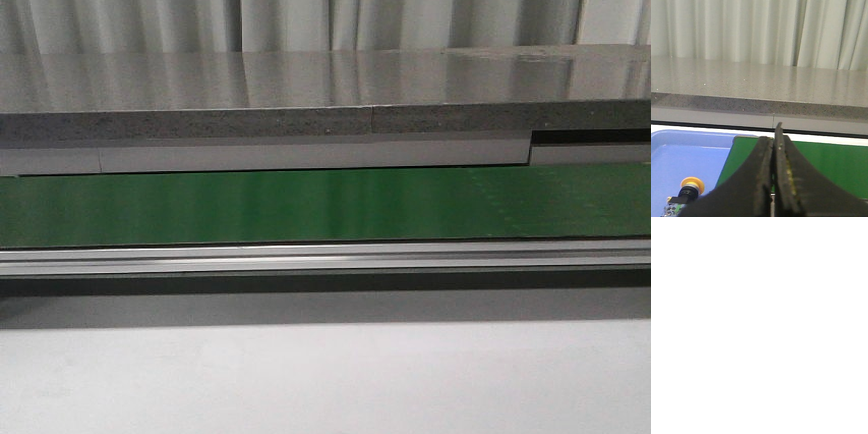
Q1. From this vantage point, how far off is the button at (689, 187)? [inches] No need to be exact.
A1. 14

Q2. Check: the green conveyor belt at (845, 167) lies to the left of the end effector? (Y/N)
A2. N.

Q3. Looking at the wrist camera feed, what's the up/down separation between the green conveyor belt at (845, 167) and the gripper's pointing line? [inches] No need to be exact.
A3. down by 6

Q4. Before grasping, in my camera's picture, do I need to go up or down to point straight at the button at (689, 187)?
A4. down

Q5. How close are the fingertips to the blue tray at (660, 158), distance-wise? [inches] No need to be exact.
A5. 17

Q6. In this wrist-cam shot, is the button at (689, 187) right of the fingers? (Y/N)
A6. N.

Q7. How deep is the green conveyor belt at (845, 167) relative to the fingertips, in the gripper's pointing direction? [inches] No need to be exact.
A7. 8

